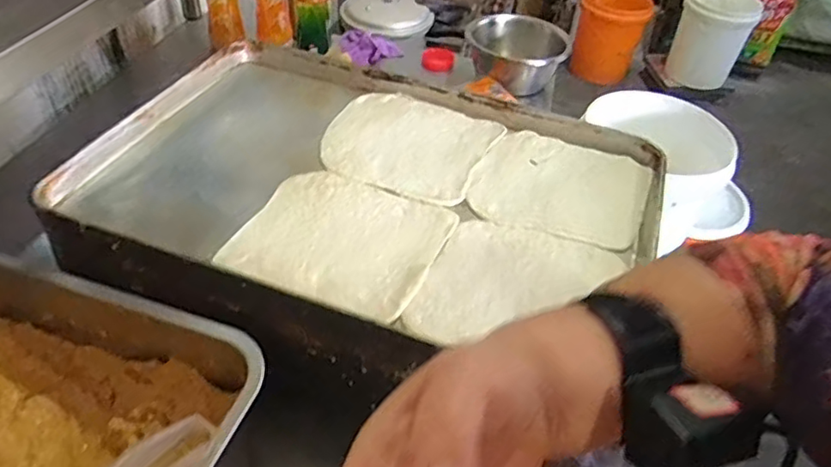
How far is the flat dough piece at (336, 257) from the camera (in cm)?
61.1
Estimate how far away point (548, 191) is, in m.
0.708
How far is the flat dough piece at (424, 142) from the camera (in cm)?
75.2
